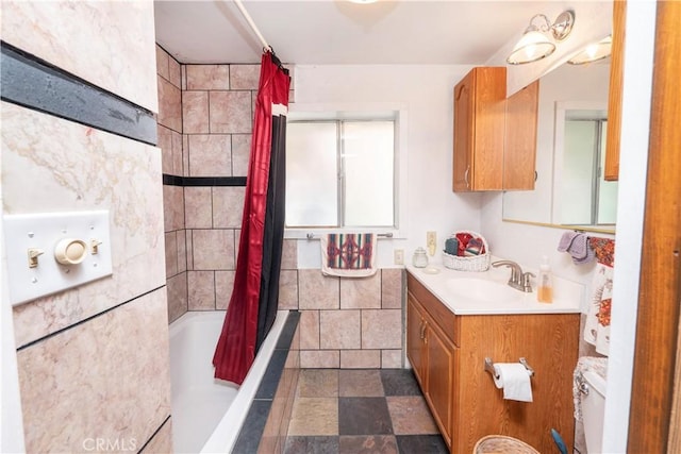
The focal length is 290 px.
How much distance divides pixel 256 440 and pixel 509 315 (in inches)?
45.6

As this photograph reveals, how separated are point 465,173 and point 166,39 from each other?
2.07 meters

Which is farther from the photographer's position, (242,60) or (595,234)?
(242,60)

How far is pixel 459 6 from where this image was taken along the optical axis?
4.83 feet

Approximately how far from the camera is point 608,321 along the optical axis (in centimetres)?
110

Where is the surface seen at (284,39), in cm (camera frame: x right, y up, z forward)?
(-34, 115, 177)

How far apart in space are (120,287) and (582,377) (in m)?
1.34

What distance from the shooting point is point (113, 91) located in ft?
1.49

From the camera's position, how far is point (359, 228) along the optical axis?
2.33 m

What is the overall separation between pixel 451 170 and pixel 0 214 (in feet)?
7.31

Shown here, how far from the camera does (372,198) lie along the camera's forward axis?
234 cm

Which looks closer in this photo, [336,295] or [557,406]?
[557,406]

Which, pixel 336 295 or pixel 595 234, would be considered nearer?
pixel 595 234

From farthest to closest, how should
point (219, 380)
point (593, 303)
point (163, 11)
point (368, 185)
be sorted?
point (368, 185)
point (219, 380)
point (163, 11)
point (593, 303)

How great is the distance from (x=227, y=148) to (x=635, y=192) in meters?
2.18

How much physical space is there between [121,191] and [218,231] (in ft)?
5.76

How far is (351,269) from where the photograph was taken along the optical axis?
2.07 m

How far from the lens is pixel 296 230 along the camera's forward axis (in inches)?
85.2

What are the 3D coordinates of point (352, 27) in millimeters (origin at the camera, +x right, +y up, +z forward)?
(70, 1138, 1638)

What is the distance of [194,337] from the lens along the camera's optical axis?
2.05 metres

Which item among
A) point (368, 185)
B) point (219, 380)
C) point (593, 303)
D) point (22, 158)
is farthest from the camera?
point (368, 185)

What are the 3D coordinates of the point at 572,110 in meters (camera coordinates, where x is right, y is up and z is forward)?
(1.04, 0.53, 1.29)

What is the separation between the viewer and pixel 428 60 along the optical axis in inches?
79.1
